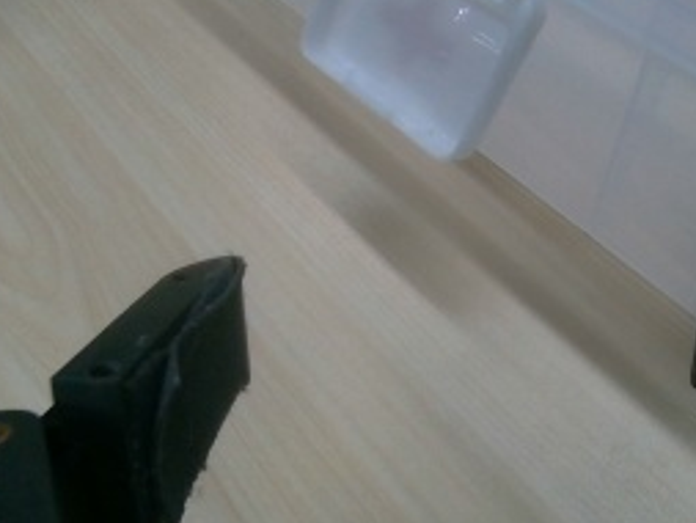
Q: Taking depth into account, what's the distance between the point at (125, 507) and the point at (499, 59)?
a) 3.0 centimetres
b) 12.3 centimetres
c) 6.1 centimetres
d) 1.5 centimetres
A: b
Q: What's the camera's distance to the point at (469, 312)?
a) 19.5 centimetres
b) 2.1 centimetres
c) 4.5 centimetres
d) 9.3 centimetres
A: a
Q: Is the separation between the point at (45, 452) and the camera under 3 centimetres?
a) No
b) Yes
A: a
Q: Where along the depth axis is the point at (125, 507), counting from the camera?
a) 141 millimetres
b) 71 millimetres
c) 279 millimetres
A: b
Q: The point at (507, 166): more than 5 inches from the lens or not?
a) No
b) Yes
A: b
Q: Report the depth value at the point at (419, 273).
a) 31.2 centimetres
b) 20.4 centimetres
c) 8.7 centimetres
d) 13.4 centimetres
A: b
